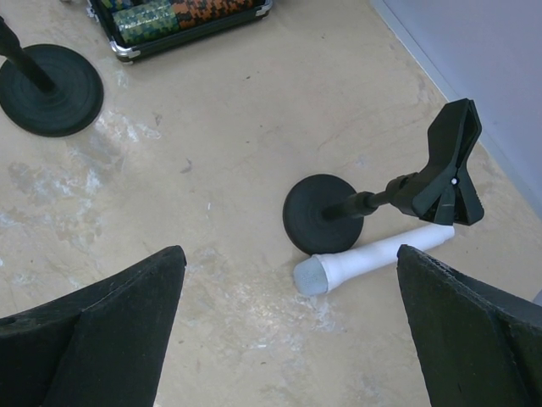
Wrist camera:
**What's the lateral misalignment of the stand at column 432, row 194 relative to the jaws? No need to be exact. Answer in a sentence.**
The arm's lateral step to align the jaws with the stand at column 432, row 194 is 88 millimetres to the right.

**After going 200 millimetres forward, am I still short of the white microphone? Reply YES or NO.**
NO.

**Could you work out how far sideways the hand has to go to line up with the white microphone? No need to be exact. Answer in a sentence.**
Measured sideways from the fingers, the position of the white microphone is 37 millimetres to the right.

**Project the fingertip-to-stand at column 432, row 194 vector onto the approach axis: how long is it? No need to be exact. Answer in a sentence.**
The remaining forward travel before the fingers are even with the stand at column 432, row 194 is 80 millimetres.

